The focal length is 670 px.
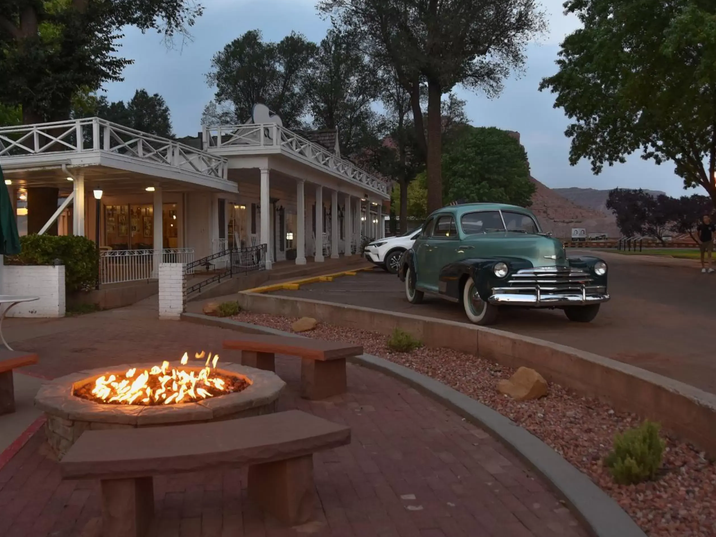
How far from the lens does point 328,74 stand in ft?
150

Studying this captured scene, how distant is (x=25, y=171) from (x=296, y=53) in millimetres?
34945

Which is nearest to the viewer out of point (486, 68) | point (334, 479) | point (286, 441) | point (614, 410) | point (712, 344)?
point (286, 441)

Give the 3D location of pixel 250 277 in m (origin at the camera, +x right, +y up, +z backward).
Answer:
(-2.85, -0.23, -17.76)

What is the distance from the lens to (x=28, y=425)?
5.65 m

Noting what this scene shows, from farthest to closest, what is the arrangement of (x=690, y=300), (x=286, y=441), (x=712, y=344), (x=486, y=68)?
(x=486, y=68) → (x=690, y=300) → (x=712, y=344) → (x=286, y=441)

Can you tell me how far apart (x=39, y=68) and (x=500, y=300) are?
550 inches

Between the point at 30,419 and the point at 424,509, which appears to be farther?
the point at 30,419

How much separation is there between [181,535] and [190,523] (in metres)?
0.14

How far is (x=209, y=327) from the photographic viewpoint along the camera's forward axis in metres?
11.7

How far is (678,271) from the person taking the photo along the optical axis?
72.7 ft

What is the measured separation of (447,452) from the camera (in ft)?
16.1

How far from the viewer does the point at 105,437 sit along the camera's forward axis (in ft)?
12.0

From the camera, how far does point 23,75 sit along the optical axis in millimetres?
16998

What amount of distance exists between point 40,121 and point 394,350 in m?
14.0

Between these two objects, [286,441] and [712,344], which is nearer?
[286,441]

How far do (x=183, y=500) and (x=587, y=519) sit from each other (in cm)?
231

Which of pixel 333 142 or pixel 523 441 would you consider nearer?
pixel 523 441

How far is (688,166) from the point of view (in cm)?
2775

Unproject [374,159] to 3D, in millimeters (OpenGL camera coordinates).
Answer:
(1045, 7106, -43925)

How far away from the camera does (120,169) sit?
48.7ft

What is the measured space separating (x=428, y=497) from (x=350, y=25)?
2786 cm

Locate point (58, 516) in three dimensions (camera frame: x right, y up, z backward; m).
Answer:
(-1.70, -1.41, -3.81)
